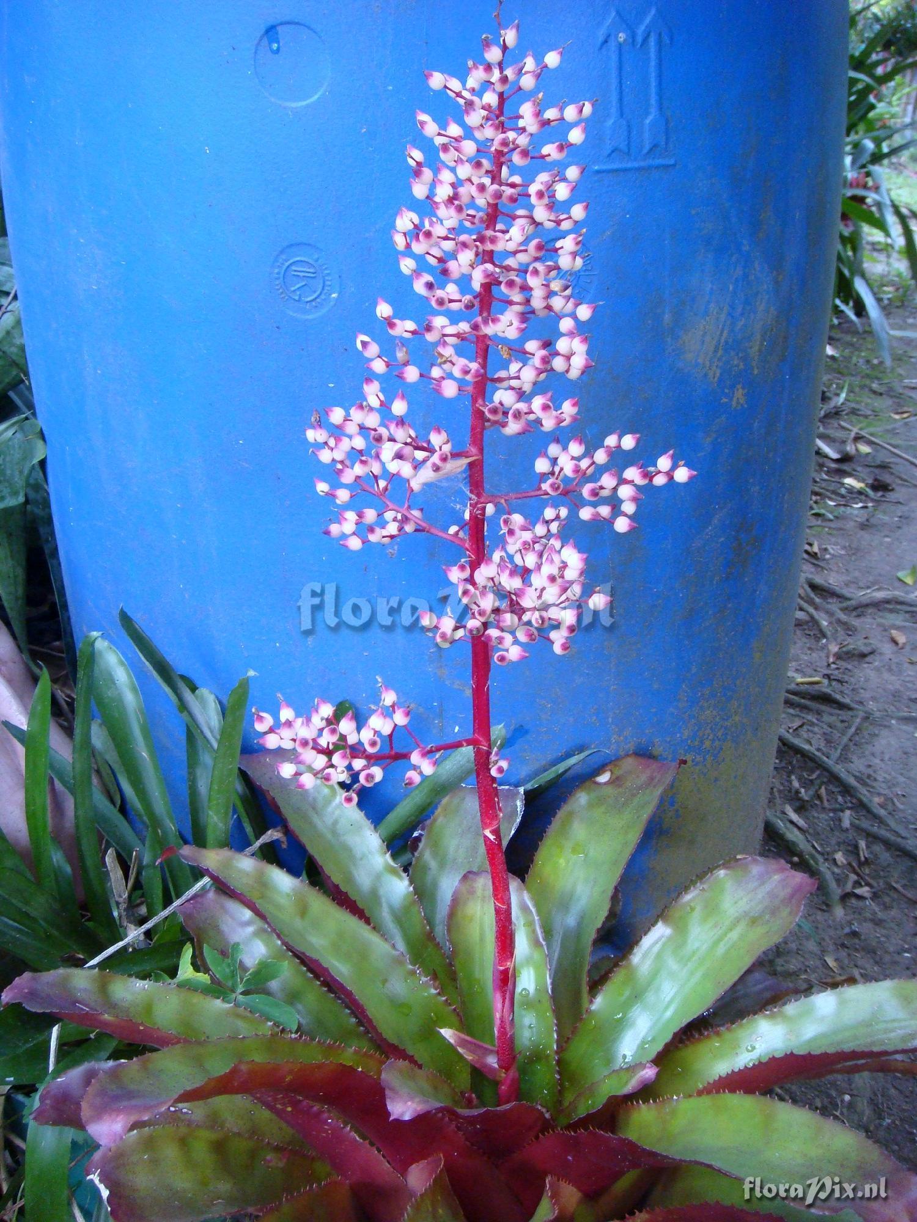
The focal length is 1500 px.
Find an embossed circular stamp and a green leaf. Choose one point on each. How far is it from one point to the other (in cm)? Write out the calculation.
Embossed circular stamp: at (291, 63), depth ≈ 98.6 cm
Green leaf: at (84, 797), depth ≈ 117.2 cm
Gap in the image plane ≈ 53.7 cm
Depth gap = 117.2 - 98.6 = 18.6 cm
Straight-line distance = √(gap in the image plane² + depth gap²) = √(53.7² + 18.6²) = 56.8 cm
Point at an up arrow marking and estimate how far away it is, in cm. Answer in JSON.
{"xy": [655, 80], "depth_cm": 99.9}
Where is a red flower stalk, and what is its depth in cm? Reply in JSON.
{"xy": [485, 369], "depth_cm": 86.1}
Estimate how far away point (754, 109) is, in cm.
103.2
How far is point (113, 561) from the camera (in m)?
1.20
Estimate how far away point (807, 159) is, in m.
1.07
